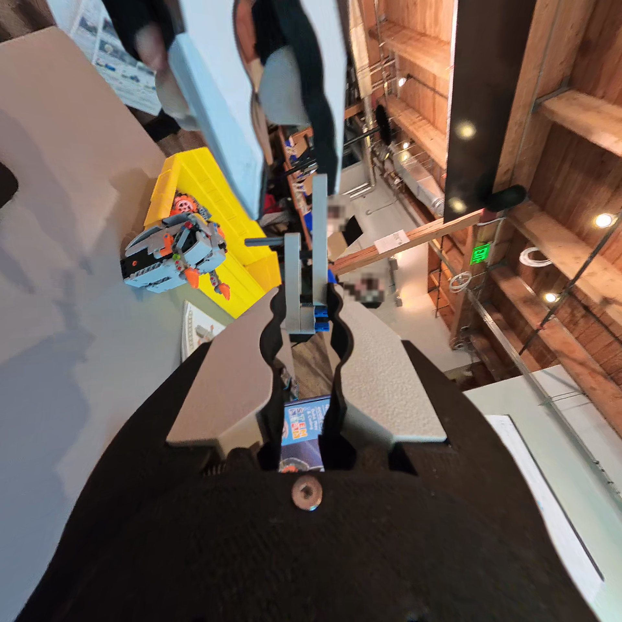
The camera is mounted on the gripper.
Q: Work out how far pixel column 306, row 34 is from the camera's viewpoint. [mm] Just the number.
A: 122
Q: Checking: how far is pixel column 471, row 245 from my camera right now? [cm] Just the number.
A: 407.1
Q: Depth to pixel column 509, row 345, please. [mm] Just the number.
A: 3958
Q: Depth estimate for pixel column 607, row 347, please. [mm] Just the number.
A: 3061
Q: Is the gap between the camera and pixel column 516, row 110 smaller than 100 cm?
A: no
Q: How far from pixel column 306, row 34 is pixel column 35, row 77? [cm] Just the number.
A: 39.5
